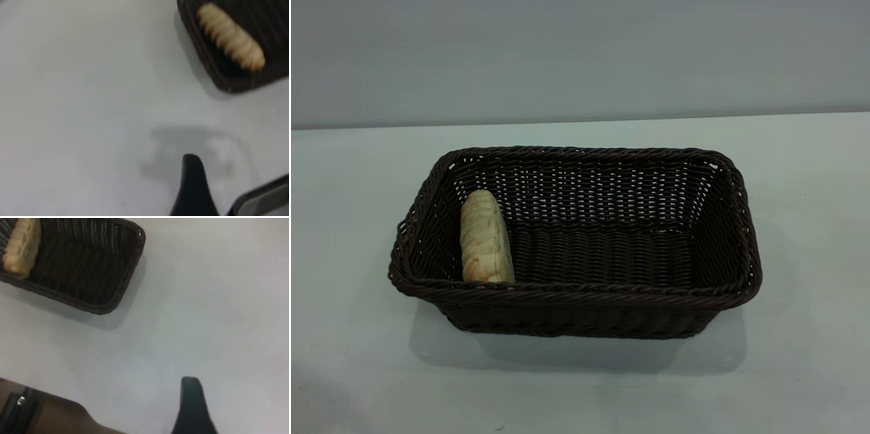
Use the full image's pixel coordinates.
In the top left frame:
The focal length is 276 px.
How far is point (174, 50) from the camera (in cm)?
52.7
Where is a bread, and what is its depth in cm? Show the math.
Pixel: (230, 36)
Edge pixels: (199, 9), (262, 67)
Span in the image = √((262 − 199)² + (67 − 9)²) = 86 px
Real span ≈ 14.3 cm
Distance = focal length × real span / span in the image = 276 × 14.3 / 86 = 45.9 cm
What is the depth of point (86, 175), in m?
0.535
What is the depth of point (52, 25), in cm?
56.4
